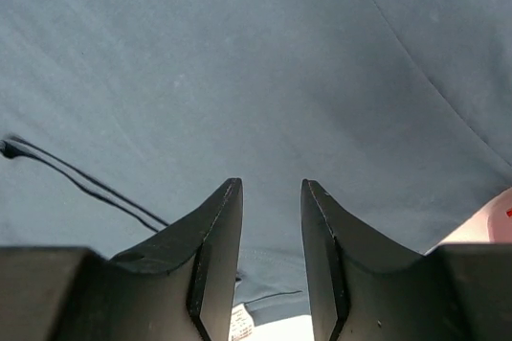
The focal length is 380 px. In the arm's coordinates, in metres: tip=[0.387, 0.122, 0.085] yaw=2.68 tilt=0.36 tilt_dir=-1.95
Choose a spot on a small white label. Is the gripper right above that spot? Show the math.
Small white label: pixel (242, 324)
Where the gripper would land: (276, 104)
Error right in the image: about -0.030 m
Error up in the image: about -0.202 m
Image right, in the arm's axes = (cos(yaw), sin(yaw)) = (cos(2.68), sin(2.68)) = (-0.895, 0.445)
Image up, in the arm's axes = (-sin(yaw), cos(yaw)) = (-0.445, -0.895)
Move = error right * image right + error up * image up = -0.030 * (-0.895, 0.445) + (-0.202) * (-0.445, -0.895) = (0.117, 0.167) m
Target = tip + move = (0.387, 0.122) + (0.117, 0.167) = (0.504, 0.289) m
Length of the move = sqrt(0.117^2 + 0.167^2) = 0.204 m
Lined up (within 0.02 m)? 0.204 >= 0.02, so no
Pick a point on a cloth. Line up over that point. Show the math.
Cloth: pixel (379, 53)
Where the gripper would land: (276, 104)
Error right in the image: about 0.056 m
Error up in the image: about 0.030 m
Image right, in the arm's axes = (cos(yaw), sin(yaw)) = (cos(2.68), sin(2.68)) = (-0.895, 0.445)
Image up, in the arm's axes = (-sin(yaw), cos(yaw)) = (-0.445, -0.895)
Move = error right * image right + error up * image up = 0.056 * (-0.895, 0.445) + 0.030 * (-0.445, -0.895) = (-0.063, -0.002) m
Target = tip + move = (0.387, 0.122) + (-0.063, -0.002) = (0.324, 0.120) m
Length of the move = sqrt((-0.063)^2 + (-0.002)^2) = 0.063 m
Already lined up (within 0.02 m)? 0.063 >= 0.02, so no
